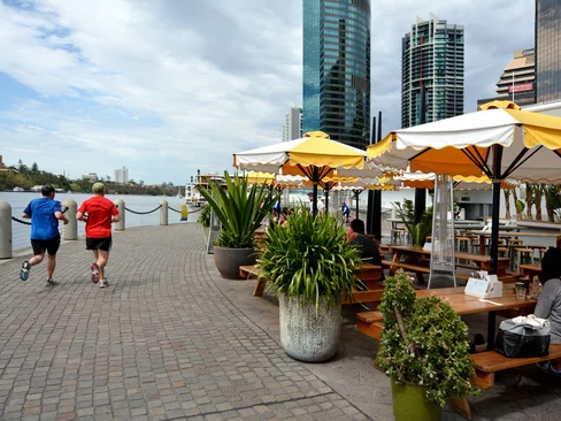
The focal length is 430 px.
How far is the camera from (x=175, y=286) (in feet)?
26.0

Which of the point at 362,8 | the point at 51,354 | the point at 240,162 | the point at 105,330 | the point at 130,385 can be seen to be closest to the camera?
the point at 130,385

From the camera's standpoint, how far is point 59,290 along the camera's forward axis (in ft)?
24.2

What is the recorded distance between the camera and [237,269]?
28.0 feet

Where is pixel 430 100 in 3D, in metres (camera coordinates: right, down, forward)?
(7.76, -5.67, 22.02)

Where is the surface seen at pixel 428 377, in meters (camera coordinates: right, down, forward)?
(0.96, 1.09, 2.75)

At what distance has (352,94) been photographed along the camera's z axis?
38906 mm

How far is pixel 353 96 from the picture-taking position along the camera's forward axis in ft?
127

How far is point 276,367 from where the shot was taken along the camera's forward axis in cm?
419

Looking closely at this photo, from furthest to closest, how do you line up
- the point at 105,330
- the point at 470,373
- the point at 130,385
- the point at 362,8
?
the point at 362,8
the point at 105,330
the point at 130,385
the point at 470,373

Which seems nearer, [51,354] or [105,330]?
[51,354]

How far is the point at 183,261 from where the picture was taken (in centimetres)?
1113

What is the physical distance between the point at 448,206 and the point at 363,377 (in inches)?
210

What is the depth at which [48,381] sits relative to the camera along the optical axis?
3.75 m

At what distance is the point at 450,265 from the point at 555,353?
3624 millimetres

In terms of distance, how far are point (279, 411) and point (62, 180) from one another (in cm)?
5040

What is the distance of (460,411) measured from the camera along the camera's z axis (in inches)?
129

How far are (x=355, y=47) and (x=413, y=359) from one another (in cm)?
4713

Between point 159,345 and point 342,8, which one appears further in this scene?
point 342,8

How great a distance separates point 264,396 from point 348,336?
1995 millimetres

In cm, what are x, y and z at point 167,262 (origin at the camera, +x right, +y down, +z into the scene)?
(-284, 131, 1084)

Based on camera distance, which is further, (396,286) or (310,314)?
(310,314)

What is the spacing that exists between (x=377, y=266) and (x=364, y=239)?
45 cm
